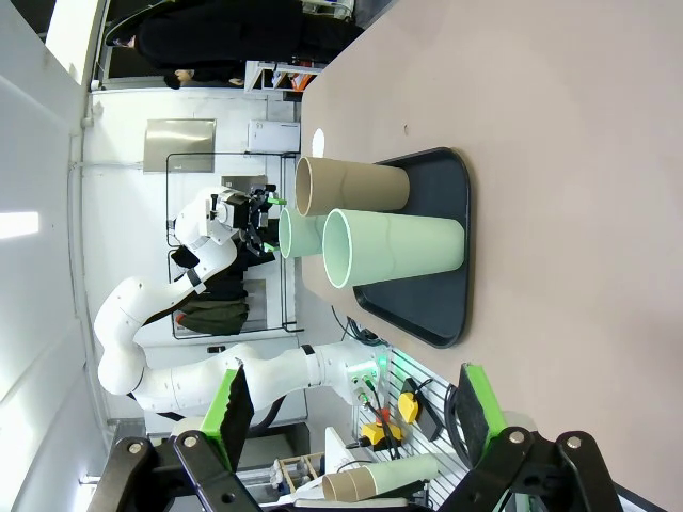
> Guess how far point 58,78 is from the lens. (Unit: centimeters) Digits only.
239.4
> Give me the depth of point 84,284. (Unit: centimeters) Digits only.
352.4
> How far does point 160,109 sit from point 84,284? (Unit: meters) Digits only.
2.067
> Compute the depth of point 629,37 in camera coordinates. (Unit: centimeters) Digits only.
21.7
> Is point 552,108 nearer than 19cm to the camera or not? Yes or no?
no
